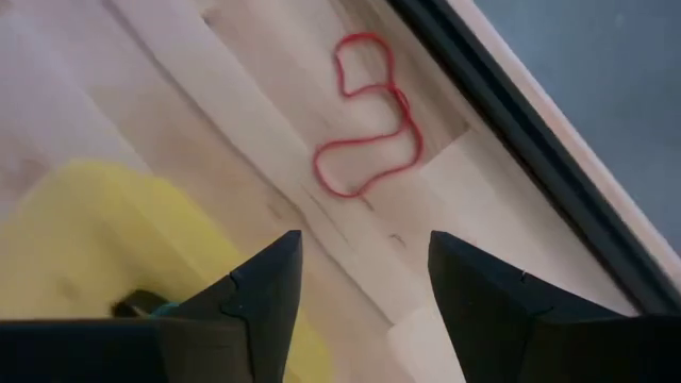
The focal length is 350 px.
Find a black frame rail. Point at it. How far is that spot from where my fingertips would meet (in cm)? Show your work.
Where the fingertips would meet: pixel (372, 250), depth ≈ 10.9 cm
Black frame rail: pixel (460, 53), depth ≈ 20.1 cm
Ahead = object depth - fingertip depth = 20.1 - 10.9 = 9.2 cm
Right of the fingertips ≈ 6.0 cm
Down from the fingertips ≈ -9.9 cm
Straight-line distance = √(ahead² + right² + down²) = √(9.2² + 6.0² + (-9.9)²) = 14.8 cm
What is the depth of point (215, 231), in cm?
22.3
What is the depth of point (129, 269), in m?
0.224
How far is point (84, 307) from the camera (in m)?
0.225
